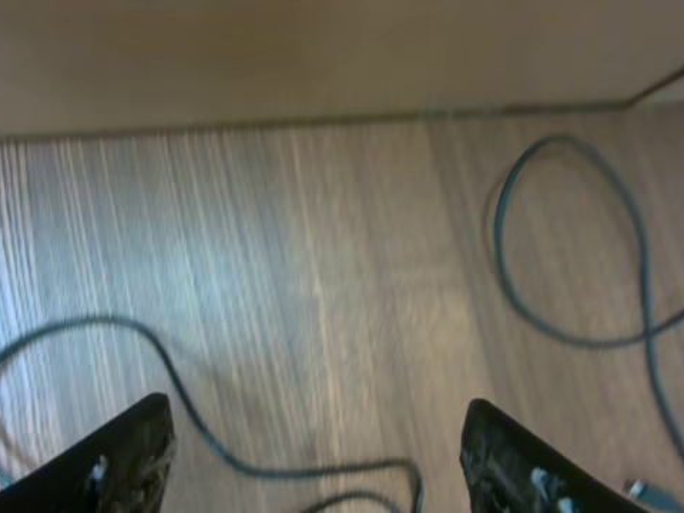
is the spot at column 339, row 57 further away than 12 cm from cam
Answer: yes
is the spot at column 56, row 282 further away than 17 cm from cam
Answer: yes
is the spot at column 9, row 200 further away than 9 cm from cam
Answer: yes
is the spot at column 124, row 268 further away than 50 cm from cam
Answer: no
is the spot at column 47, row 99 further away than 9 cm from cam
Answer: yes
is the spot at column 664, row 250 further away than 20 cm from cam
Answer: yes
